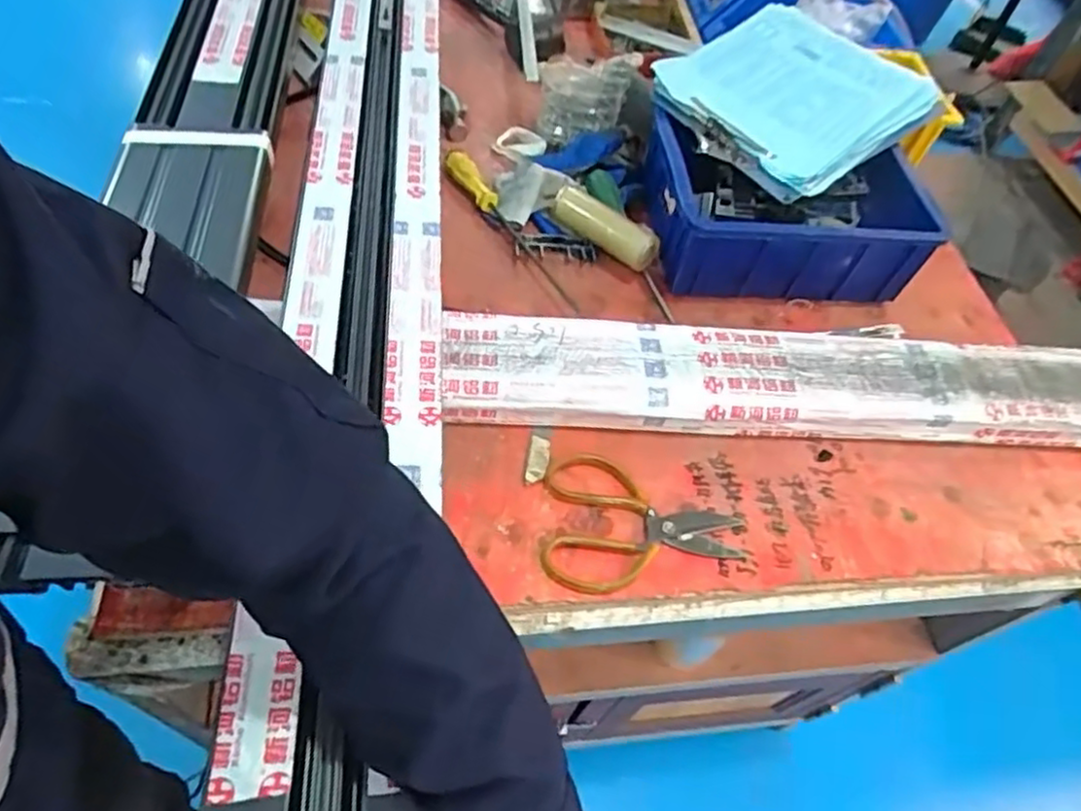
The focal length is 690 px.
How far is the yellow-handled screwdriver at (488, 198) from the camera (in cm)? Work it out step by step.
Edge pixels: (446, 153), (526, 246)
Physical size across the line of sight ≈ 14.4 cm
Size in the image = √((526 - 446)² + (246 - 153)²) = 123 px
Distance from the camera = focal length · physical size / size in the image = 690 · 14.4 / 123 = 80.8 cm
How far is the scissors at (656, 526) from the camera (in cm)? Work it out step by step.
Edge pixels: (539, 554), (745, 554)
Physical size across the line of sight ≈ 17.8 cm
Size in the image = 745 - 539 = 206 px
Distance from the camera = focal length · physical size / size in the image = 690 · 17.8 / 206 = 59.6 cm
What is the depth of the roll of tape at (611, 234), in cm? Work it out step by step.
Edge pixels: (554, 197), (657, 257)
Physical size across the line of sight ≈ 13.4 cm
Size in the image = √((657 - 554)² + (257 - 197)²) = 119 px
Distance from the camera = focal length · physical size / size in the image = 690 · 13.4 / 119 = 77.7 cm
